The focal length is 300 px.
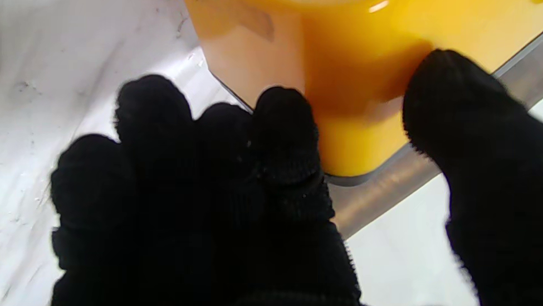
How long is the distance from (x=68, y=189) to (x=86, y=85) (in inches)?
4.51

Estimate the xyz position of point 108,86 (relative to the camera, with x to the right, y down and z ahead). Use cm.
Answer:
(-9.9, -4.0, 17.5)

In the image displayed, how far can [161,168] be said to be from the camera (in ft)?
0.285

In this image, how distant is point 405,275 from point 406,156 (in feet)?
0.571

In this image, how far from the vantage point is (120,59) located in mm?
165

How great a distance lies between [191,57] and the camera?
0.201m

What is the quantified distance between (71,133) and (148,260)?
0.495 ft

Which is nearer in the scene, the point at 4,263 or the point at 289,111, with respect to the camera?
the point at 289,111

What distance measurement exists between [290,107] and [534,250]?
0.067 metres

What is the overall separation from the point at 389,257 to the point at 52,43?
46.8 centimetres

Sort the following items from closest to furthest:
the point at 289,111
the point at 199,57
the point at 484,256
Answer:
the point at 484,256
the point at 289,111
the point at 199,57

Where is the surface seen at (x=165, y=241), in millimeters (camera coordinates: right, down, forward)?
(-28, 23, 80)

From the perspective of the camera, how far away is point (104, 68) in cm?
16.3

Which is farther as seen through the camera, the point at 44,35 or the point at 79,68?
the point at 79,68

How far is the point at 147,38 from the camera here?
0.544 feet

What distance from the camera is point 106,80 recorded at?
17.0 cm

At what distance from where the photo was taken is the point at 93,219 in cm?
7.5

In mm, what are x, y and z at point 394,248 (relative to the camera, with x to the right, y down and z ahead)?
(176, 137, 460)

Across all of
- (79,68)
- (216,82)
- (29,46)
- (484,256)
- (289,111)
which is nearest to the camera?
(484,256)

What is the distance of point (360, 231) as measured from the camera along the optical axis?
0.470m

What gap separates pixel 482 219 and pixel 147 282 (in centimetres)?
8.2

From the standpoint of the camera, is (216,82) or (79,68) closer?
(79,68)

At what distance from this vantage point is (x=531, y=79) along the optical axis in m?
0.516
